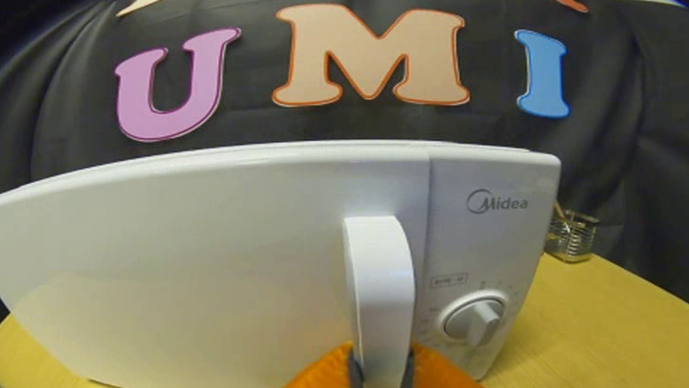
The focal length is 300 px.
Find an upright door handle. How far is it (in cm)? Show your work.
Pixel: (378, 289)
Edges: (354, 312), (414, 307)
Apparent size = √((414 - 354)² + (312 - 307)²) = 60 px
True size ≈ 2.1 cm
Distance from the camera = focal length × true size / apparent size = 300 × 2.1 / 60 = 10.5 cm
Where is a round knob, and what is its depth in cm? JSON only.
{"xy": [476, 319], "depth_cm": 15.4}
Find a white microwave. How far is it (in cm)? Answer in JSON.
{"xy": [228, 270], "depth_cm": 11.9}
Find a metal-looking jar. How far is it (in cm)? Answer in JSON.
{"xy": [573, 234], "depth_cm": 50.5}
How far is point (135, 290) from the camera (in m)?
0.116
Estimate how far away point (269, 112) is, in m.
0.490
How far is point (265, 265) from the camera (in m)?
0.121
